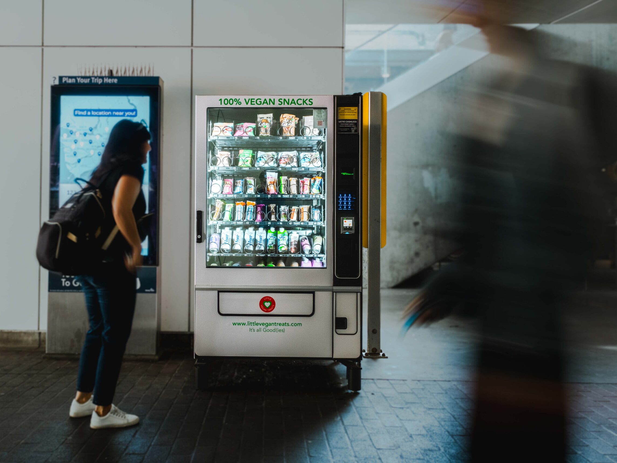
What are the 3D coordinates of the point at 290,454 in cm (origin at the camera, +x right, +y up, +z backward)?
(-10, -124, -243)

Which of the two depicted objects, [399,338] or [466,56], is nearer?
[399,338]

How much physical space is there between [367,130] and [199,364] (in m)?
2.23

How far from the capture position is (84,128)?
4.12 metres

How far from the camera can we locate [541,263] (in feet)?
4.93

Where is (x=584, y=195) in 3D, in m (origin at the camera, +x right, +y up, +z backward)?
(0.86, 0.11, -1.38)

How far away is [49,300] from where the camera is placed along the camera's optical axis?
4131 mm

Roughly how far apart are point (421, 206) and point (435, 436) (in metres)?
6.48

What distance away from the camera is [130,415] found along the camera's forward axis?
2.79 m

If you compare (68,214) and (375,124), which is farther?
(375,124)

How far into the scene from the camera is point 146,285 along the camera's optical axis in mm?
4127

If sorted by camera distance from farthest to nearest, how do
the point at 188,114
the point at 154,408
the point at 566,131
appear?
the point at 188,114, the point at 154,408, the point at 566,131

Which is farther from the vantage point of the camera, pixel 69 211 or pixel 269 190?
pixel 269 190

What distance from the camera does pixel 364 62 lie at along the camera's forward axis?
976cm

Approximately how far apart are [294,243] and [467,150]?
89.8 inches

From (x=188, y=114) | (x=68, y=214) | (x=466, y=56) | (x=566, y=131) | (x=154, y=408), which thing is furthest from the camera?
(x=466, y=56)

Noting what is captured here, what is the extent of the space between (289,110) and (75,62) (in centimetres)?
241

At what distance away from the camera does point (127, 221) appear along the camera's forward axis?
2554mm

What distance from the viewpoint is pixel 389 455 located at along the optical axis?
8.02 feet

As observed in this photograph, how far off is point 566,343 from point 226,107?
2.76 m

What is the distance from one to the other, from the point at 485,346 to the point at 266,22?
3.84 metres

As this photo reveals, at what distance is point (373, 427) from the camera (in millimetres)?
2787

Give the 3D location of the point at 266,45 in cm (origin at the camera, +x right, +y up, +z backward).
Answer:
(-42, 185, -438)
